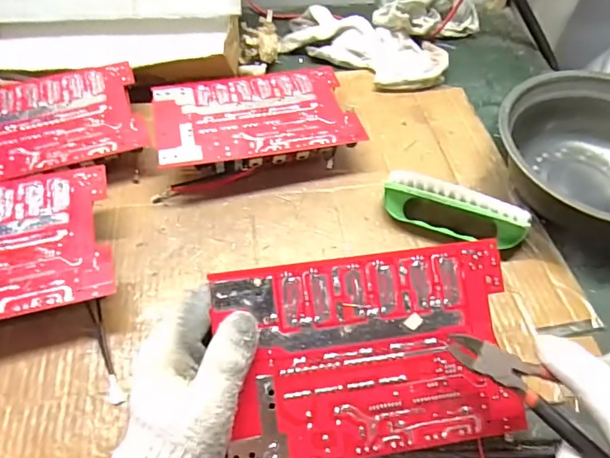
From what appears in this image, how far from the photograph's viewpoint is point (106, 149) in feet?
1.404

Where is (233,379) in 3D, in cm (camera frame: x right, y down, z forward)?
(-4.2, 8.8, 26.6)

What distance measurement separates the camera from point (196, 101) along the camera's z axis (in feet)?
1.528

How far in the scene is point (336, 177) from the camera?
0.468 meters

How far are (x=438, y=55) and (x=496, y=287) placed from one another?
13.59 inches

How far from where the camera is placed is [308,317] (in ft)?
0.983

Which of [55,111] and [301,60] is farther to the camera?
[301,60]

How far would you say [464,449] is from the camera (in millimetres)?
332

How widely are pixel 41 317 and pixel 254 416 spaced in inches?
7.78

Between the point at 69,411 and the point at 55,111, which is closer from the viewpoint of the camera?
the point at 69,411

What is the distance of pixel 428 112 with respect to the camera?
0.523 meters

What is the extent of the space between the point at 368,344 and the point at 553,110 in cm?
32.5

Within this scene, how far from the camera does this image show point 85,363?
0.346m

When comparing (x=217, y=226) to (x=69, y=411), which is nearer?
(x=69, y=411)

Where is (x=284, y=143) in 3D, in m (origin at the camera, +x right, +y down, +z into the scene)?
(-0.020, -0.081, 0.431)

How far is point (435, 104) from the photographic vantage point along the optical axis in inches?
20.90

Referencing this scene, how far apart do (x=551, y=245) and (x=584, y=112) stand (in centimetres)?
15.4

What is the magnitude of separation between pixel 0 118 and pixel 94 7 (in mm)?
164

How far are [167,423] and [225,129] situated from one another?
27.5 cm

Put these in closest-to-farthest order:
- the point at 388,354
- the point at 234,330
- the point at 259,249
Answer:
1. the point at 234,330
2. the point at 388,354
3. the point at 259,249

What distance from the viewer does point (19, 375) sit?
33.9 cm

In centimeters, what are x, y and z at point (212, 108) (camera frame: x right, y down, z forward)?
(-9.4, -12.2, 46.0)

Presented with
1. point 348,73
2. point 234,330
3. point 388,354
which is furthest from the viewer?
point 348,73
